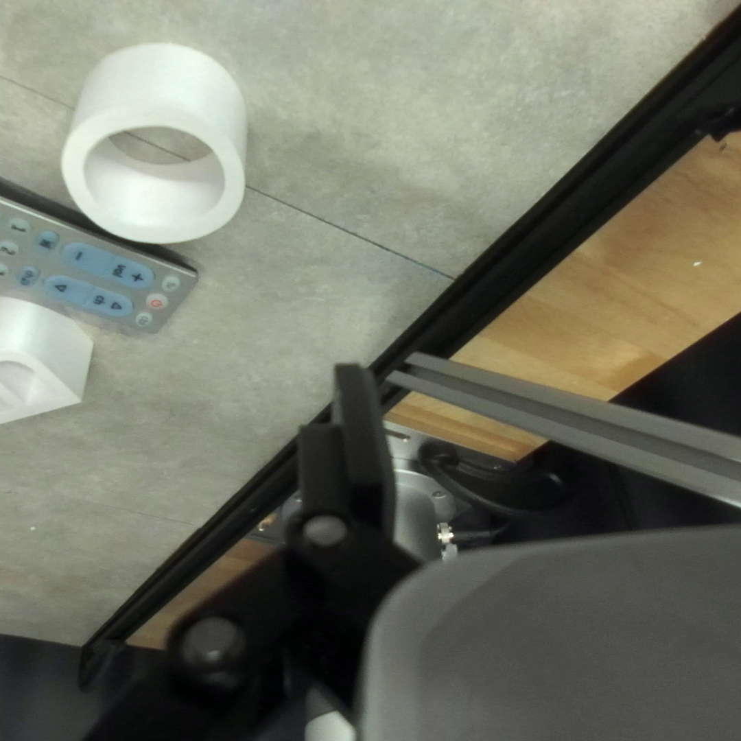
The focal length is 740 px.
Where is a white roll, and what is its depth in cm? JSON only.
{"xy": [159, 86], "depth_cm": 25.4}
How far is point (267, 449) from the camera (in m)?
0.49
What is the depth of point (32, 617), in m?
0.71
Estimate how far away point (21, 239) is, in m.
0.31
